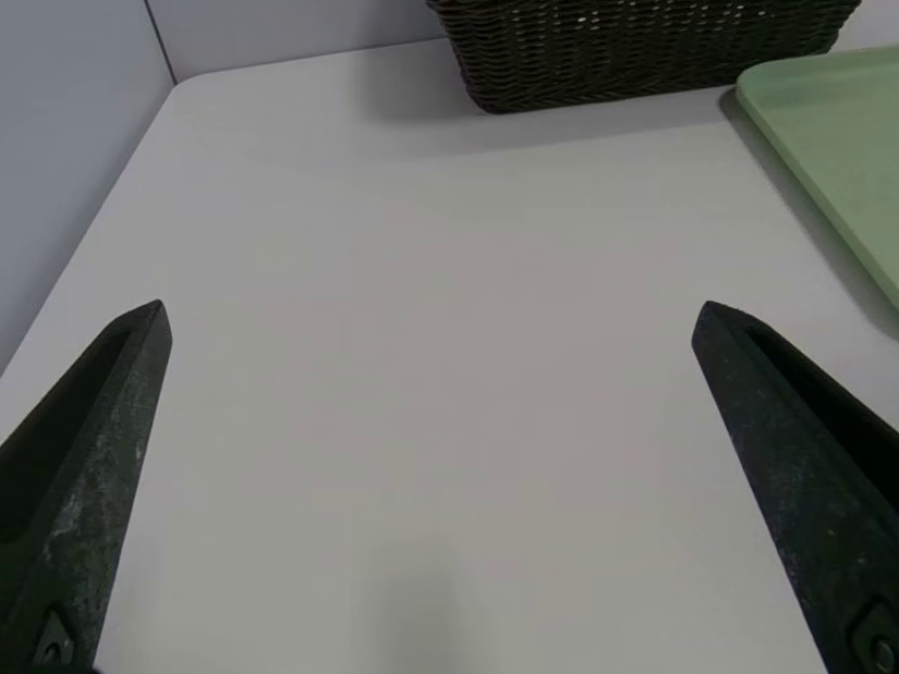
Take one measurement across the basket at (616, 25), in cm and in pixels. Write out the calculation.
Physical size ≈ 24.8 cm
Opposite edges: (447, 33), (837, 33)
Size in the image = 837 - 447 = 390 px
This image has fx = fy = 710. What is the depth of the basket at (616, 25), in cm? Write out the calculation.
Distance from the camera = focal length × physical size / size in the image = 710 × 24.8 / 390 = 45.1 cm
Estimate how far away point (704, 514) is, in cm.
24.9
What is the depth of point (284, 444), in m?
0.305
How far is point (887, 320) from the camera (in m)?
0.297
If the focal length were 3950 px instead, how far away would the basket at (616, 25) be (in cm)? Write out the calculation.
Distance from the camera = focal length × physical size / size in the image = 3950 × 24.8 / 390 = 251.2 cm
